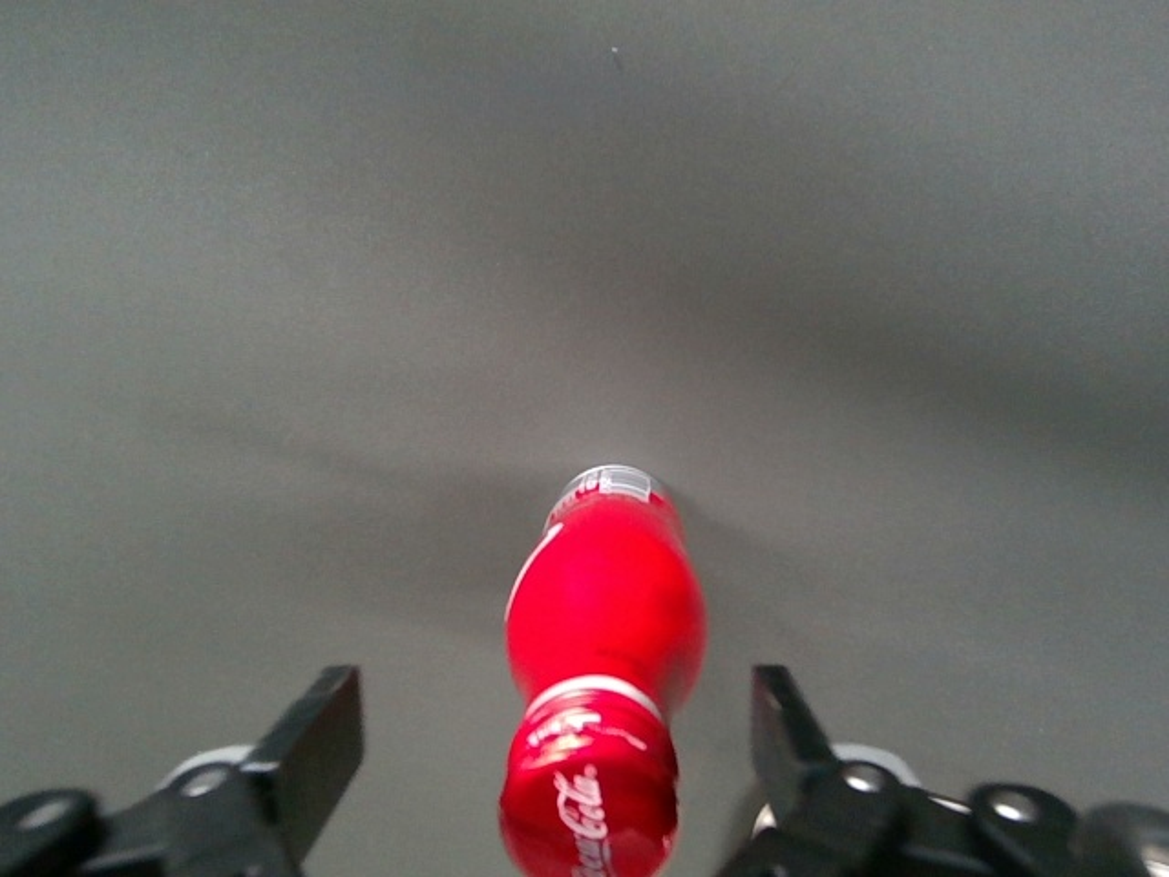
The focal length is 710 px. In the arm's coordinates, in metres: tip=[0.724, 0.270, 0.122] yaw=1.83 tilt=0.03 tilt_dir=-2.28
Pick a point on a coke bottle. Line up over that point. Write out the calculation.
Coke bottle: pixel (607, 678)
Where the gripper would land: (548, 681)
Error right in the picture ≈ 0.014 m
Error up in the picture ≈ 0.012 m
Picture right, in the arm's axes = (cos(yaw), sin(yaw)) = (cos(1.83), sin(1.83)) = (-0.256, 0.967)
Picture up, in the arm's axes = (-sin(yaw), cos(yaw)) = (-0.967, -0.256)
Move = error right · picture right + error up · picture up = 0.014 · (-0.256, 0.967) + 0.012 · (-0.967, -0.256) = (-0.015, 0.010) m
Goal = tip + move = (0.724, 0.270) + (-0.015, 0.010) = (0.709, 0.280) m
Length of the move = √((-0.015)² + 0.010²) = 0.018 m
Lined up before moving (within 0.02 m)? 0.018 < 0.02, so yes
